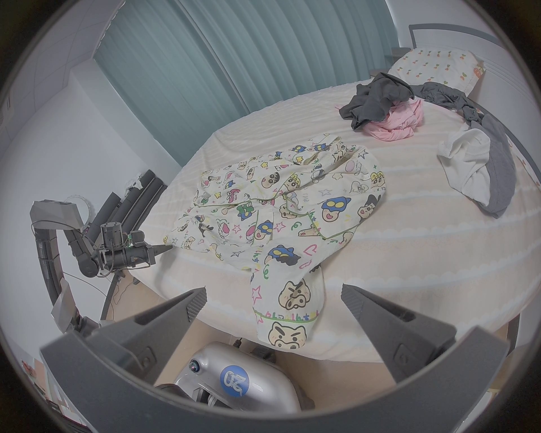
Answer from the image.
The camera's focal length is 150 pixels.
[request] depth check: pixel <368, 285> vs pixel <282, 130>, which is farther
[reply] Pixel <282, 130>
[request] depth check: pixel <220, 273> vs pixel <288, 331>, which is farther
[reply] Pixel <220, 273>
[request] Work out how far pixel <382, 132> is from the camera's viewpoint. Measure in cm.
[reply] 30.2 centimeters
[request] How far would I have to move to get from pixel <382, 132> to pixel <282, 130> in a straight line (cm)?
[reply] 41.8 centimeters
[request] Straight-line distance, pixel <368, 285> to pixel <220, 273> (cm)?
[reply] 27.2 centimeters
[request] What's the depth to pixel <261, 194> (cm)?
[reply] 36.1 centimeters
[request] Pixel <288, 178> — depth (cm)?
[reply] 33.8 centimeters
